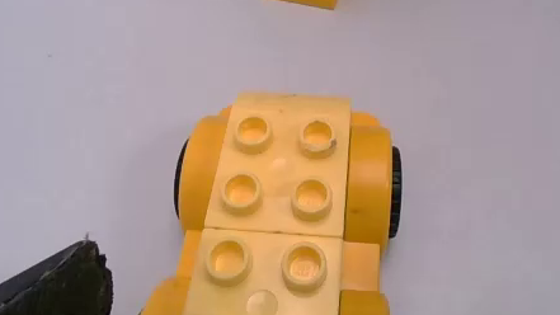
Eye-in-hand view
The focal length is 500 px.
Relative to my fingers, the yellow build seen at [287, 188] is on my left.
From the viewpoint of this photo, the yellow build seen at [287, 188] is 4.7 inches away.
